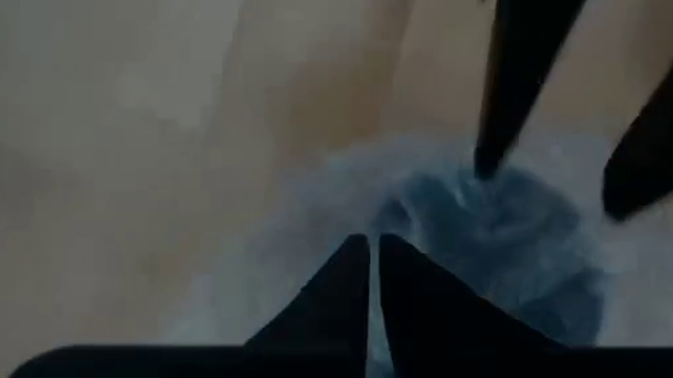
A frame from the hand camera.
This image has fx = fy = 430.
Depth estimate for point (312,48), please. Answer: 22.4 cm.
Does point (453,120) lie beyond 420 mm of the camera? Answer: Nope.
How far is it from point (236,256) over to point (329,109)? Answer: 8.9 cm.
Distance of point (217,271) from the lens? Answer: 21.3 cm.
